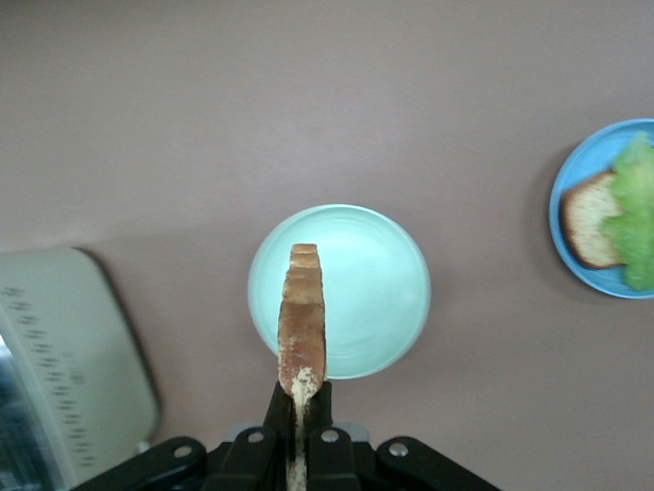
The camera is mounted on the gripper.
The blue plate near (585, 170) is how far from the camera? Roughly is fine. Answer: Estimated at 0.46 metres.
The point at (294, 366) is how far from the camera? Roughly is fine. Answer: Estimated at 0.14 metres.
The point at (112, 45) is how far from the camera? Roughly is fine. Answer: Estimated at 0.47 metres.
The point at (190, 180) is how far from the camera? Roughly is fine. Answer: Estimated at 0.48 metres.
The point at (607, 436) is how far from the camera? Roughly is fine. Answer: Estimated at 0.49 metres.
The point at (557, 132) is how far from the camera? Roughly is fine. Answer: Estimated at 0.47 metres.
